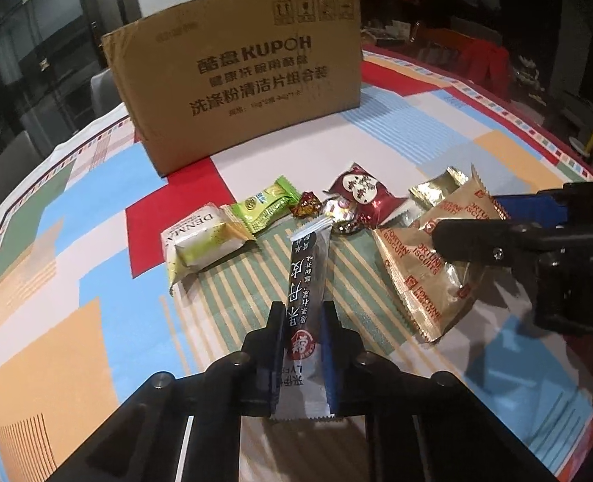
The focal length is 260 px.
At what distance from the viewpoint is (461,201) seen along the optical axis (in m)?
0.109

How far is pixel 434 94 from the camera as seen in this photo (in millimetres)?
296

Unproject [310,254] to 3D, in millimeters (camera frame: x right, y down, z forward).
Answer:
(7, 7, 136)

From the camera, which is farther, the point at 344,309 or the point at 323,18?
the point at 323,18

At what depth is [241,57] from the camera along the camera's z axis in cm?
17.2

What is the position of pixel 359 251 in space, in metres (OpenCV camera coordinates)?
(0.039, 0.006, 0.156)

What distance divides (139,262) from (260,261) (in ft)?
0.311

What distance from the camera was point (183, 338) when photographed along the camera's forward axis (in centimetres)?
13.3

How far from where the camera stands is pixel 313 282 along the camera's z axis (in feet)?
0.406

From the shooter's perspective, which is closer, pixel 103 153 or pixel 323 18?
pixel 323 18

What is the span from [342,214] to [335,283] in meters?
0.043

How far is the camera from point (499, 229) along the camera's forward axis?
68mm

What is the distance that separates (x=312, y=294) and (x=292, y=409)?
5.3cm

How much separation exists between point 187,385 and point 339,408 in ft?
0.154

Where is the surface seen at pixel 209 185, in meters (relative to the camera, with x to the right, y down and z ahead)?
(-0.074, -0.047, 0.209)

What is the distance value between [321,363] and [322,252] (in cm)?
6.0

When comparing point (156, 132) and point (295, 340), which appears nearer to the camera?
point (295, 340)

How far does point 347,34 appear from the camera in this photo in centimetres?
18.9

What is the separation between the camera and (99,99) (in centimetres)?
58.4

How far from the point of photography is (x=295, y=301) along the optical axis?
0.394 feet

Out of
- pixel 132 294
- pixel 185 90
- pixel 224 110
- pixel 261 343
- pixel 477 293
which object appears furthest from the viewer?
pixel 224 110

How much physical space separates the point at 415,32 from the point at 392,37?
5.653 feet

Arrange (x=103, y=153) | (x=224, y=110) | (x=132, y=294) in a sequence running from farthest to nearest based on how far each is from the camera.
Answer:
(x=103, y=153), (x=224, y=110), (x=132, y=294)
